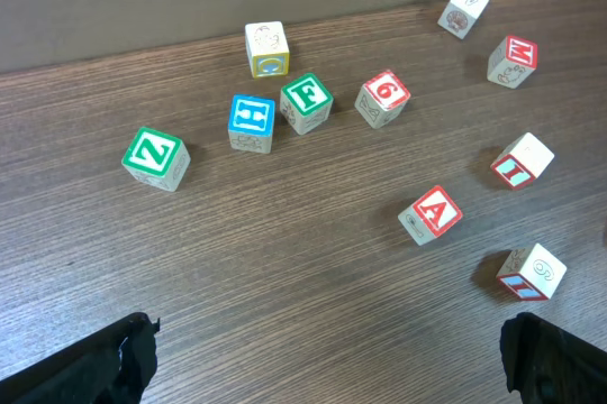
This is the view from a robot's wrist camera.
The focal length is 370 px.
On the wrist cam picture, the yellow-lettered cube seen at (265, 43) is away from where the fingers aim, vertically, by 0.059 meters up.
Compared with the jaws, the yellow-lettered cube seen at (265, 43) is off to the left.
The in-plane displacement between the gripper axis and the green-faced cube seen at (306, 99) amounts to 0.022 meters left and 0.021 meters up.
